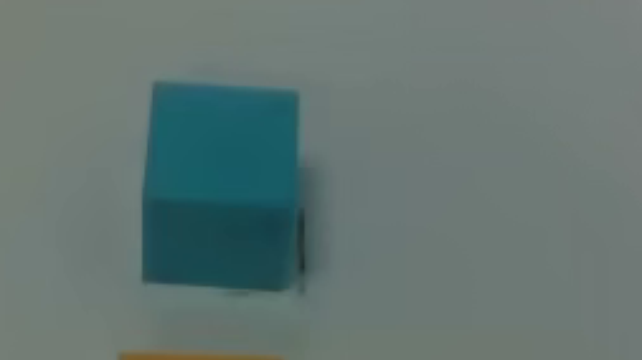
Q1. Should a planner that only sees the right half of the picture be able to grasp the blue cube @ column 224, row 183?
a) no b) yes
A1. a

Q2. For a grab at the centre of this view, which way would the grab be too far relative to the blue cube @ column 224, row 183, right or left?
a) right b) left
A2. a

